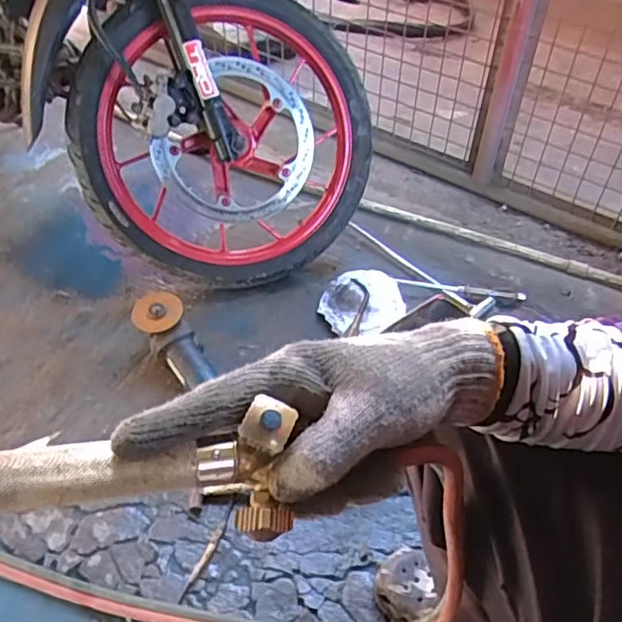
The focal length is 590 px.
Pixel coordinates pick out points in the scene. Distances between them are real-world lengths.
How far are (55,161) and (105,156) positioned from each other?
0.636 m

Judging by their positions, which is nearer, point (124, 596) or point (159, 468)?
point (159, 468)

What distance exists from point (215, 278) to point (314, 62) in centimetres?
45.5

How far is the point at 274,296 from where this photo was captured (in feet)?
3.961

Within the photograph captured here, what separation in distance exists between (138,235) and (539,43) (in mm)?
945

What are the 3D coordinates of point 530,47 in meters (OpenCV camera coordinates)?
(0.490, -0.588, 1.269)

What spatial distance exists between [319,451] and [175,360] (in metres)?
0.766

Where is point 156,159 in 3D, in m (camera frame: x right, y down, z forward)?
(-0.275, -0.272, 1.084)

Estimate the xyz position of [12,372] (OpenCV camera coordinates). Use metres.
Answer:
(-0.510, 0.104, 1.066)

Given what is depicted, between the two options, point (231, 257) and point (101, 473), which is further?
point (231, 257)

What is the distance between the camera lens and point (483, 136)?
1.417 metres

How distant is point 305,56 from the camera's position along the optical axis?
3.687 feet

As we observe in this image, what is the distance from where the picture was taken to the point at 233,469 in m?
0.300

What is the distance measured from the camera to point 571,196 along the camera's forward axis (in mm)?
1357

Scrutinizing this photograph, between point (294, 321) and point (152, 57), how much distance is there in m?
1.200

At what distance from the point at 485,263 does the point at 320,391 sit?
1044mm

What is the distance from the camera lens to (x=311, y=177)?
4.915 ft

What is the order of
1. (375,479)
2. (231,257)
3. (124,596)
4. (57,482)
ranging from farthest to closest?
1. (231,257)
2. (124,596)
3. (375,479)
4. (57,482)

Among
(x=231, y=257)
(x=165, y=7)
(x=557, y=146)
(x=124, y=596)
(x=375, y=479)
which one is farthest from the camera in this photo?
(x=557, y=146)

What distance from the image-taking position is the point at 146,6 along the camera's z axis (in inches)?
38.67

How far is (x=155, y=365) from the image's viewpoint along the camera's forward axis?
1.065 meters

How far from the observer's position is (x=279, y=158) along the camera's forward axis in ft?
5.259

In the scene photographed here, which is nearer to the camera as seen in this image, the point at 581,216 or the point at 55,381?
the point at 55,381
